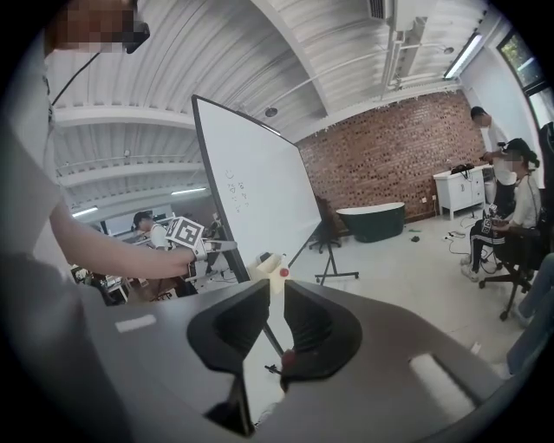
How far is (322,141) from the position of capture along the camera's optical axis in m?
2.449

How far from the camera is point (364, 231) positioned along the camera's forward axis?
200.5cm

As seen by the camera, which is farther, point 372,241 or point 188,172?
point 188,172

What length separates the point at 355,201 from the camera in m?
2.463

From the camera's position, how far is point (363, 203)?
2.389 m

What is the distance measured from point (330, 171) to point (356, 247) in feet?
5.306

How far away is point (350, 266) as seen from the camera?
1.653 metres

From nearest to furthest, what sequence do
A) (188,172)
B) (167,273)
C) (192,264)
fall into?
1. (167,273)
2. (192,264)
3. (188,172)

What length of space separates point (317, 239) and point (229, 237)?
2879mm

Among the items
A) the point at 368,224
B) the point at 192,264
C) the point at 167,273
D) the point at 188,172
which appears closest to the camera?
the point at 167,273

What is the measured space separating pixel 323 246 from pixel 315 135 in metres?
2.403

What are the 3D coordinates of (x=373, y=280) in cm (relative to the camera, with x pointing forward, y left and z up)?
(121.7, -107.7, -67.1)

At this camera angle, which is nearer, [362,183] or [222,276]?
[362,183]

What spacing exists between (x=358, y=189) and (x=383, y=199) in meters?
0.553

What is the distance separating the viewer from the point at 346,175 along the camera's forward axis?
2418 millimetres

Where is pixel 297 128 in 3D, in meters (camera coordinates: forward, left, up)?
(2.605, -0.475, 2.123)

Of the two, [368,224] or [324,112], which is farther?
[324,112]

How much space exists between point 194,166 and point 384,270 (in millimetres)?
4156

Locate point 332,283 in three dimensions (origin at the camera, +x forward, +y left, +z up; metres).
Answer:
(1.488, -0.689, -0.772)

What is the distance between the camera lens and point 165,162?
2.240 m

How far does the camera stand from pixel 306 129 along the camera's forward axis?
251.6cm

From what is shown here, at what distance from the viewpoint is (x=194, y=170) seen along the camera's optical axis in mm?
2887

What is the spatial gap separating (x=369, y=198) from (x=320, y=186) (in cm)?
106.5
